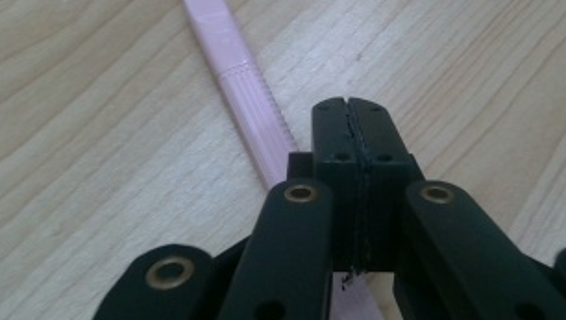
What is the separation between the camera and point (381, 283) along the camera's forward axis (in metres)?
0.095

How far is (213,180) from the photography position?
0.114 meters

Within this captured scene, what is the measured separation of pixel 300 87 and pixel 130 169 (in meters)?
0.053

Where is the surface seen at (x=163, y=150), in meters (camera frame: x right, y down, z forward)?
(-0.033, -0.003, 0.116)

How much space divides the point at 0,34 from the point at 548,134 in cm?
17.0

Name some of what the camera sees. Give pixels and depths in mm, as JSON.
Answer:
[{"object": "slim pink plastic toothbrush", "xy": [232, 78], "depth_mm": 121}]

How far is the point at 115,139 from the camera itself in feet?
0.382

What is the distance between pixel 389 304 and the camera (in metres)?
0.093

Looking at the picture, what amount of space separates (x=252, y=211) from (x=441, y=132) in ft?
0.201

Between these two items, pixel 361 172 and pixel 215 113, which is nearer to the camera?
pixel 361 172

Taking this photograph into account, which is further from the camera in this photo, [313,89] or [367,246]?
[313,89]

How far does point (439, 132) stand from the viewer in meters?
0.119

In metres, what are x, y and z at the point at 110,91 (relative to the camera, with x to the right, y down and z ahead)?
(-0.050, -0.020, 0.120)

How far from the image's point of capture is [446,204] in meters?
0.070

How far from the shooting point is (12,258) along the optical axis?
0.107 meters

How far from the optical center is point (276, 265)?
0.059 metres

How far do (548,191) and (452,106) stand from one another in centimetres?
3.8
